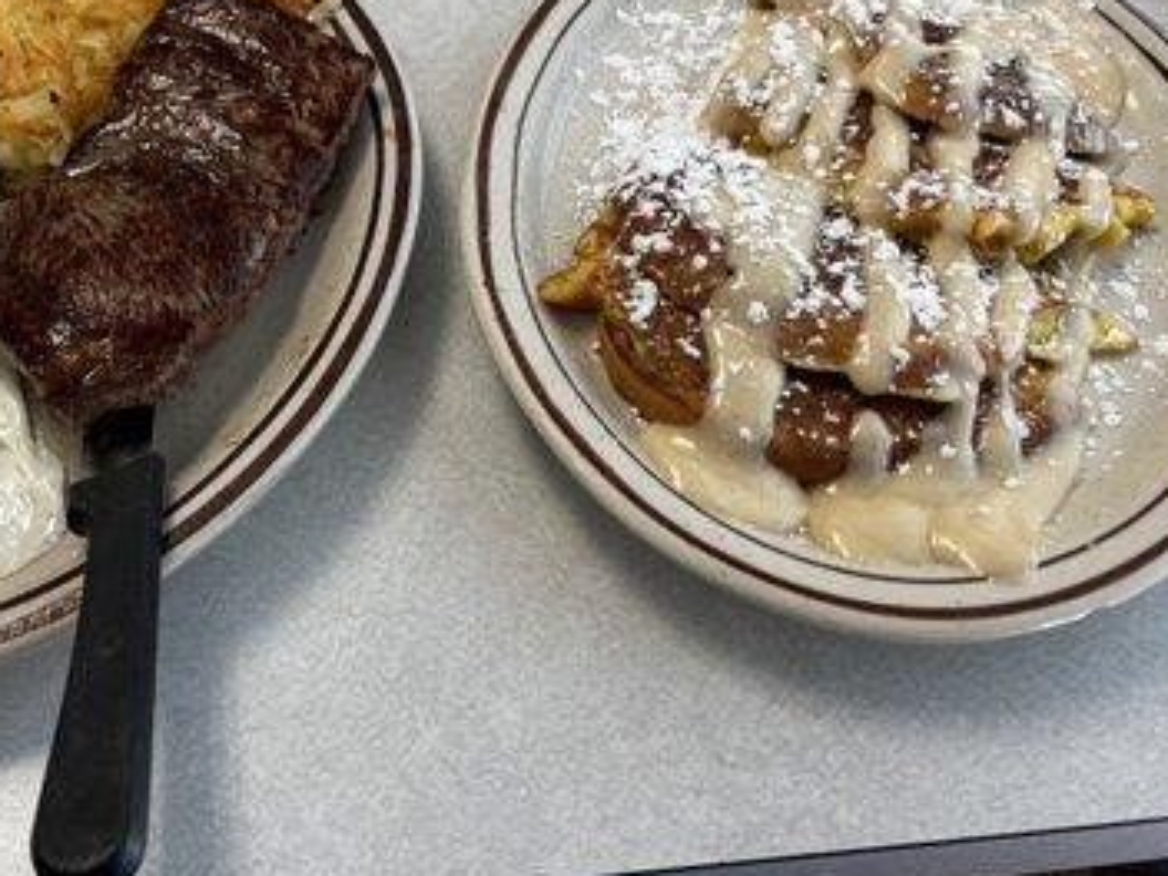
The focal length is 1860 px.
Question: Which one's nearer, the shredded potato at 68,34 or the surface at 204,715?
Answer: the surface at 204,715

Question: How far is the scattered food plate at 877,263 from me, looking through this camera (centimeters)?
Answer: approximately 57.5 cm

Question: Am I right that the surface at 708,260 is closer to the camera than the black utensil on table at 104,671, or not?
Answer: no

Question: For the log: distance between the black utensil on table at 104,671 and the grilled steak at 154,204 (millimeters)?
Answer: approximately 157 mm

